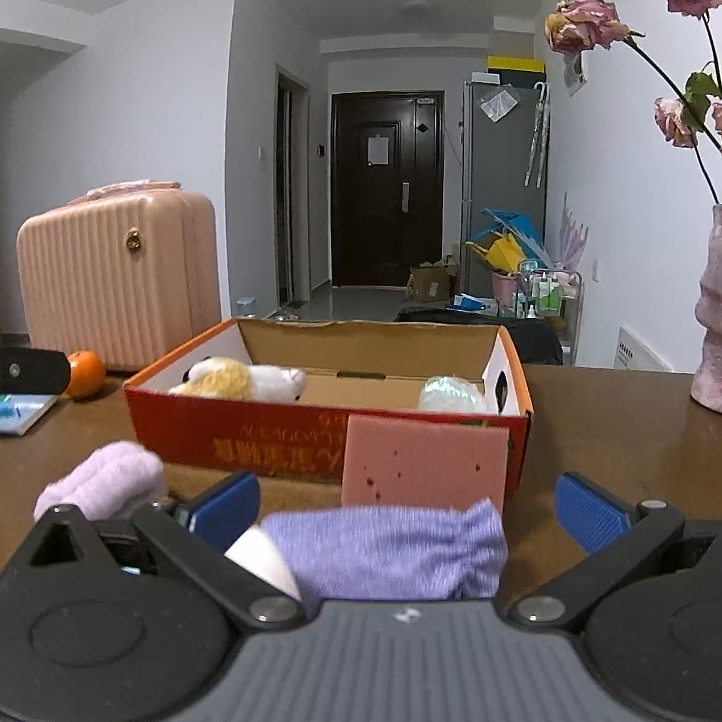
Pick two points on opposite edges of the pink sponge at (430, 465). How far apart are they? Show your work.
Actual span ≈ 9.8 cm
Endpoints: (344, 460), (506, 471)
Span in the image = sqrt((506 - 344)^2 + (471 - 460)^2) = 162 px
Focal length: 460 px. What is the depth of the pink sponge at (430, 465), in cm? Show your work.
Distance = focal length * actual span / span in the image = 460 * 9.8 / 162 = 27.8 cm
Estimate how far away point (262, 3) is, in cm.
234.8
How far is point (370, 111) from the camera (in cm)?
418.5
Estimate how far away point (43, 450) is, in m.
0.34
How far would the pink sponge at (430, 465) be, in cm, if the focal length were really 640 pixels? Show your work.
Distance = focal length * actual span / span in the image = 640 * 9.8 / 162 = 38.7 cm
